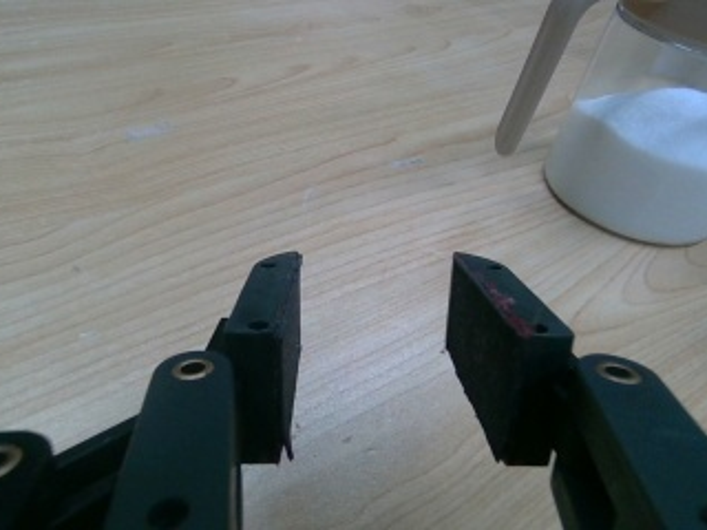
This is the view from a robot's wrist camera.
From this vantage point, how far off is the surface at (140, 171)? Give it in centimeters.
Its depth is about 20.5 cm.
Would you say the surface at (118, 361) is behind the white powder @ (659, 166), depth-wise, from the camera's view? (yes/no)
No
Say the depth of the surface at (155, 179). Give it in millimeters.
The depth is 203 mm.
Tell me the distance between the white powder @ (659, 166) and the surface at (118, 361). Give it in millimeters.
Estimated: 203 mm.
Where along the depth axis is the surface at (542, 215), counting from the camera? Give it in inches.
The depth is 8.5 in.
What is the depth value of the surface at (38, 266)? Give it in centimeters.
Its depth is about 16.2 cm.
